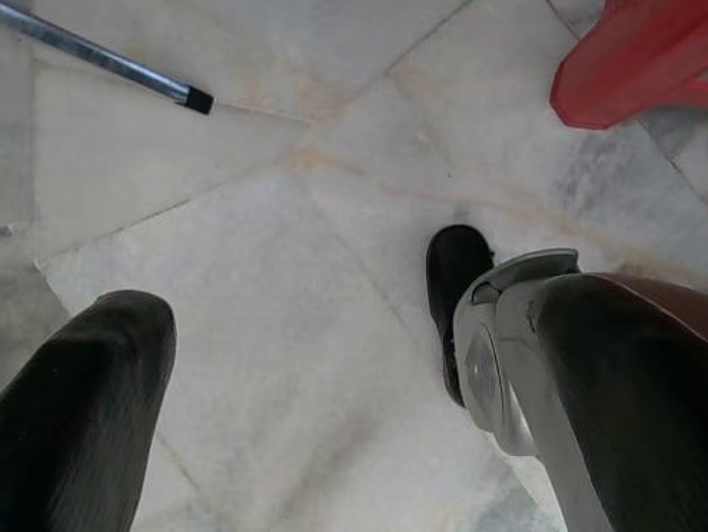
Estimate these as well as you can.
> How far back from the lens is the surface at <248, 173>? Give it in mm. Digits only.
633
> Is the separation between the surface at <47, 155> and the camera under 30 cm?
No
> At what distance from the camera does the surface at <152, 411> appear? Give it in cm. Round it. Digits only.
9
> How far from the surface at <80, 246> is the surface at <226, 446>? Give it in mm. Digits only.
286
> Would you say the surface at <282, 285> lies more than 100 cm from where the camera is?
No
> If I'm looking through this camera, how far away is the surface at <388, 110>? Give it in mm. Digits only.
620
